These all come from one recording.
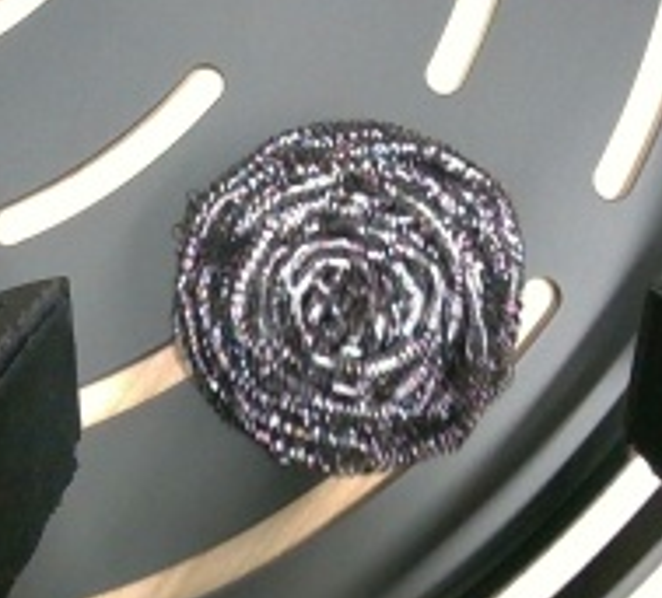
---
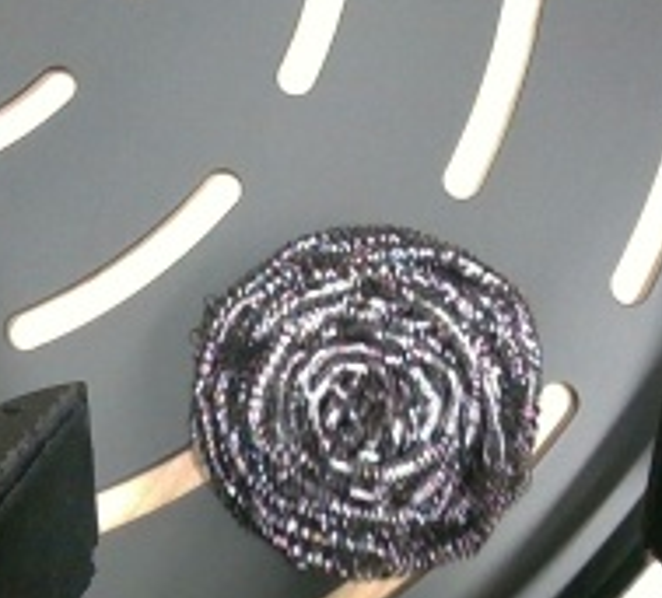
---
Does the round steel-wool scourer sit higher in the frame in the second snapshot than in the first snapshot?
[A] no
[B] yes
[A] no
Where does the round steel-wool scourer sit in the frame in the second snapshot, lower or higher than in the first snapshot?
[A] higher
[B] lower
[B] lower
